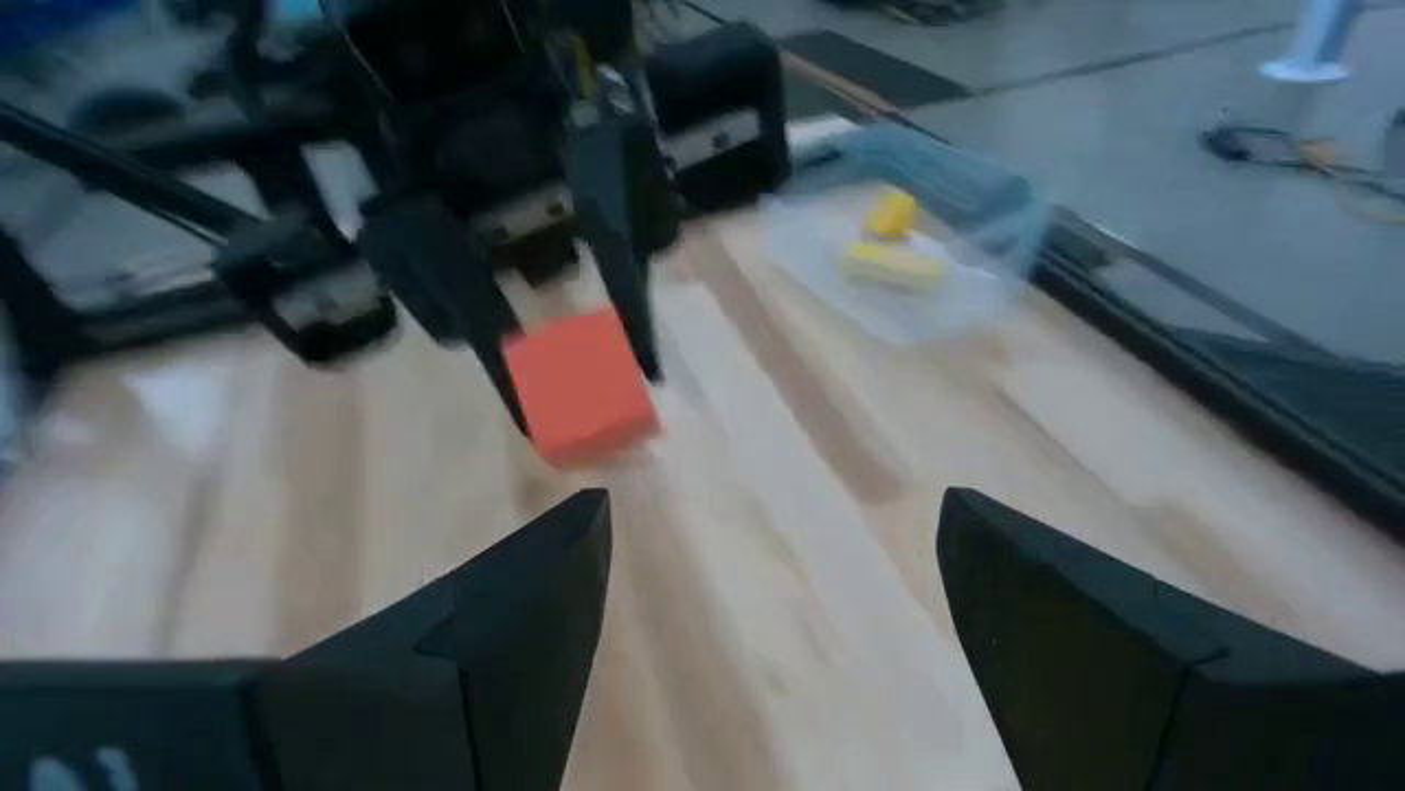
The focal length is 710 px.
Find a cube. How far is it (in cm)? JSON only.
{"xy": [582, 383], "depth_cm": 17.5}
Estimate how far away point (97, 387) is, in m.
0.541
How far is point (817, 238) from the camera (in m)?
0.570
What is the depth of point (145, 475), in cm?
45.8
